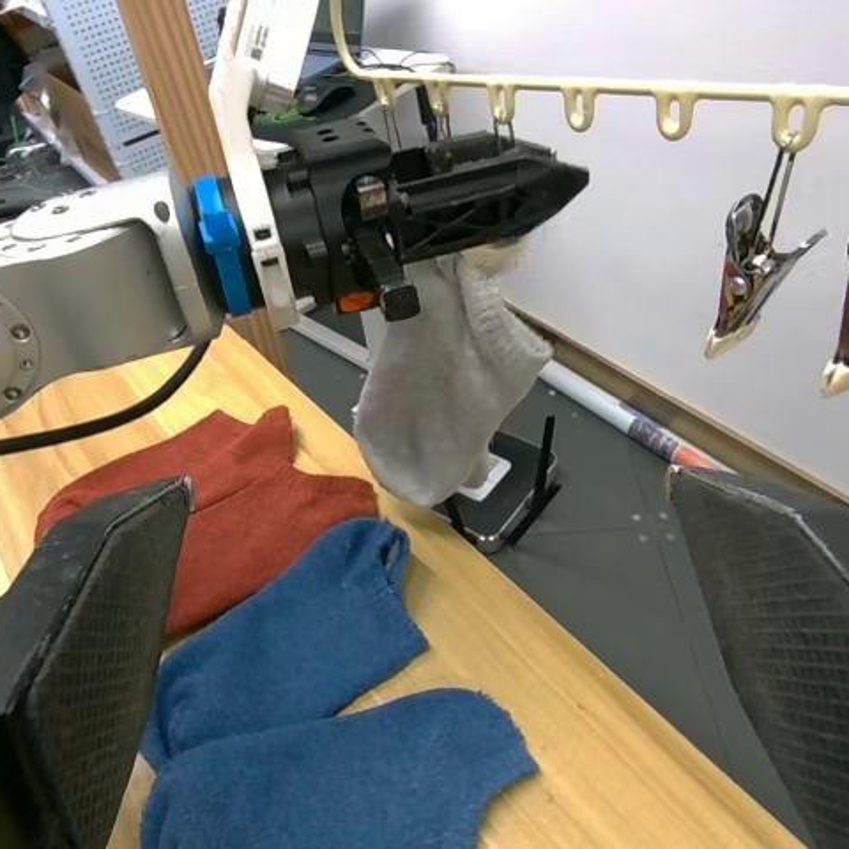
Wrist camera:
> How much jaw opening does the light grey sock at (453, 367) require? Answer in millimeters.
72 millimeters, roughly.
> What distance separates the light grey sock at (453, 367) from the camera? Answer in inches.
About 13.4 inches.
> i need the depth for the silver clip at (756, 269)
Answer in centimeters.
Close to 20.9 centimeters.
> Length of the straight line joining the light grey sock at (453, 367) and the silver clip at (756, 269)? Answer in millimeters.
It's about 154 millimeters.
